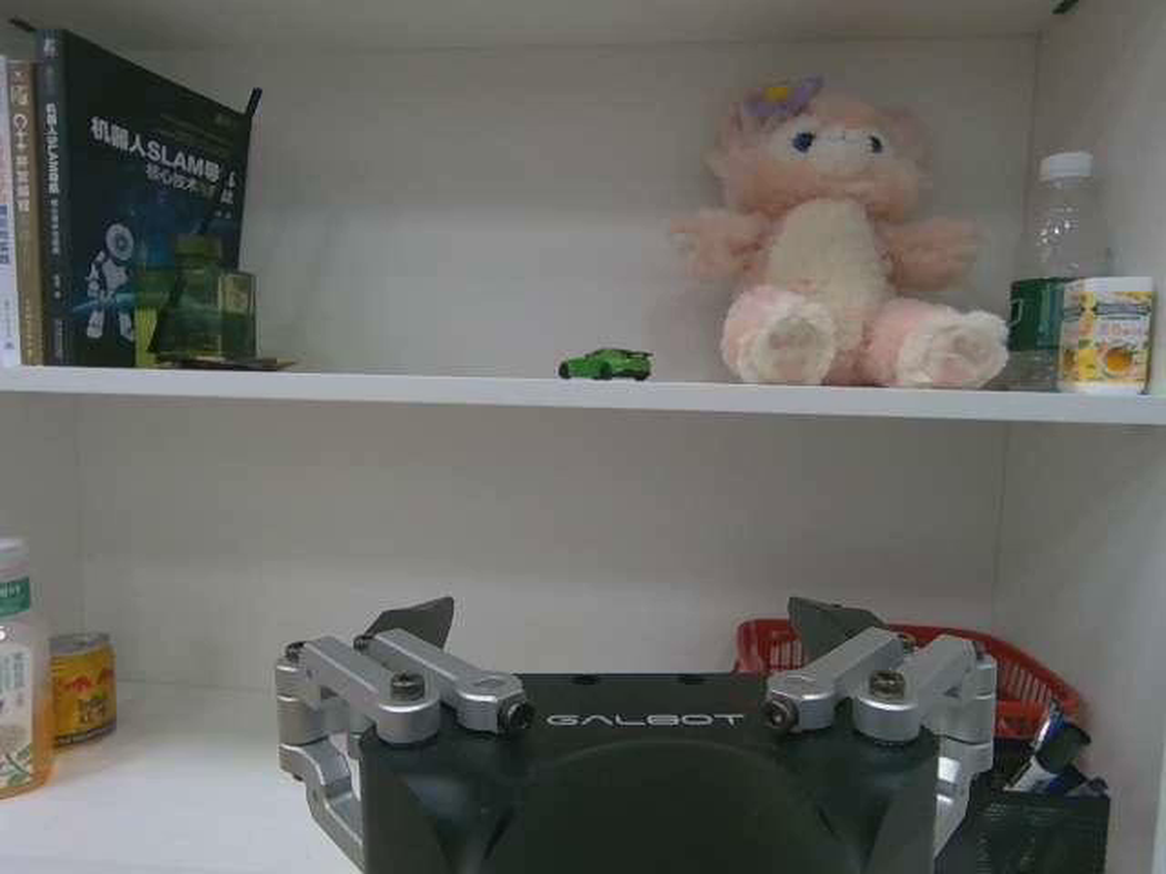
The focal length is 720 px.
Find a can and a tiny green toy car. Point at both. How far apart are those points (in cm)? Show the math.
Can: pixel (79, 685), depth ≈ 64.1 cm
Tiny green toy car: pixel (605, 365), depth ≈ 53.1 cm
Gap in the image plane ≈ 54.6 cm
Depth gap = 64.1 − 53.1 = 11.0 cm
Straight-line distance = √(gap in the image plane² + depth gap²) = √(54.6² + 11.0²) = 55.7 cm
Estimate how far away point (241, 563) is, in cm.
76.7
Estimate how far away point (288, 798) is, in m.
0.587
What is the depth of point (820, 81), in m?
0.611
